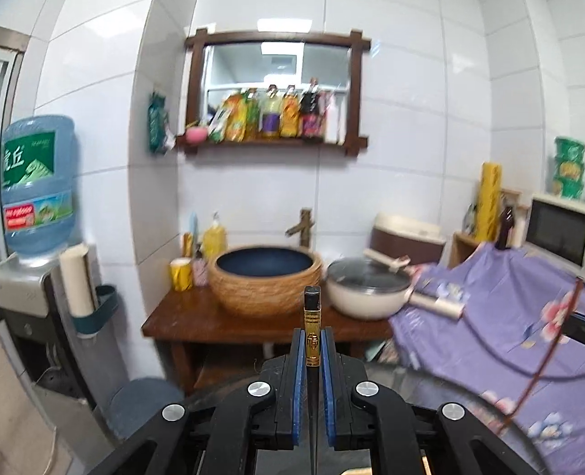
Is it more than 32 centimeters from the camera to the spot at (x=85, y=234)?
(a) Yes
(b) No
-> (a) Yes
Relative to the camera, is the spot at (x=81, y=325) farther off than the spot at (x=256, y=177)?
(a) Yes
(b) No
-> (b) No
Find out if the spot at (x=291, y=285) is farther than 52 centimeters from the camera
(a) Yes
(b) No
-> (a) Yes
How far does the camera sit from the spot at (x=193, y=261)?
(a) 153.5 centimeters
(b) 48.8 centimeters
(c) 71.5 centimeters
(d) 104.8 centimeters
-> (d) 104.8 centimeters
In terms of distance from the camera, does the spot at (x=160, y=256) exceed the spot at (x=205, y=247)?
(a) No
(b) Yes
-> (a) No
